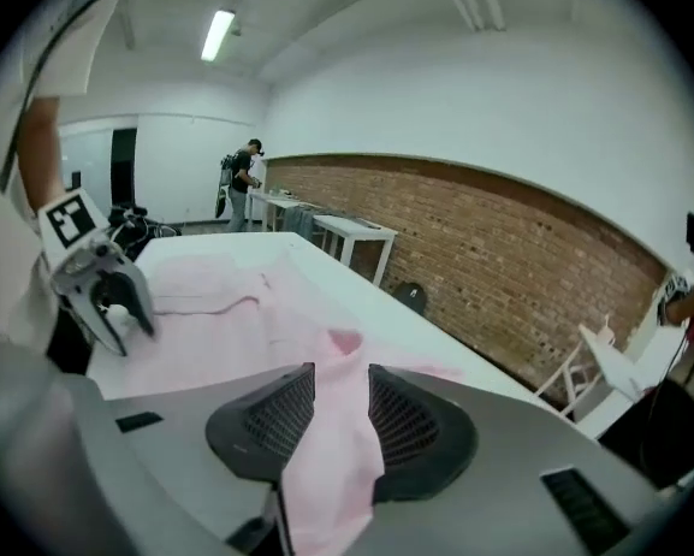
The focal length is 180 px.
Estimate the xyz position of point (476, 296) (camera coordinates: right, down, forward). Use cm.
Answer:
(102.4, 14.6, 124.9)

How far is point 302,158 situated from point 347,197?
3.972 ft

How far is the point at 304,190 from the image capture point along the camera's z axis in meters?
2.49

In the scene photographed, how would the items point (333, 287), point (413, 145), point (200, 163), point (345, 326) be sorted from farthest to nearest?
point (200, 163)
point (413, 145)
point (333, 287)
point (345, 326)

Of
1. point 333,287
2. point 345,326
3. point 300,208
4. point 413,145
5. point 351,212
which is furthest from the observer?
point 351,212

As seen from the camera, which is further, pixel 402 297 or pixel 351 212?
pixel 351 212

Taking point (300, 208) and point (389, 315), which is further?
point (300, 208)

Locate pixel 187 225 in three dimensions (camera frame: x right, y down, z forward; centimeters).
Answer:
(-314.8, -103.7, 277.9)

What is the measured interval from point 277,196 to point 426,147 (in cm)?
220.4

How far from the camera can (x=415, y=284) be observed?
159.0 centimetres

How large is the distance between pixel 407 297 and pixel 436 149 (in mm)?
1229

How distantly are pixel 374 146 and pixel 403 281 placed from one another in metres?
1.32

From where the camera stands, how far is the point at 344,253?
1.28 m

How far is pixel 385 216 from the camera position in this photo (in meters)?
1.69

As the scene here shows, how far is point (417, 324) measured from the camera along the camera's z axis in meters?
0.38

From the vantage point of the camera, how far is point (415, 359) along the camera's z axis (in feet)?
0.95

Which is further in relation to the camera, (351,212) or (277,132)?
(277,132)

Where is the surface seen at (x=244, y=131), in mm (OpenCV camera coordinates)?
(-2036, -2942, 2733)

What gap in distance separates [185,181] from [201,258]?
377.6cm

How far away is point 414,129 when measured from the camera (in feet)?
3.89

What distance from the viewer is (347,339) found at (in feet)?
0.99

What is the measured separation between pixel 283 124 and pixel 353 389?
373.8cm

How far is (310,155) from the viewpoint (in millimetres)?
2197
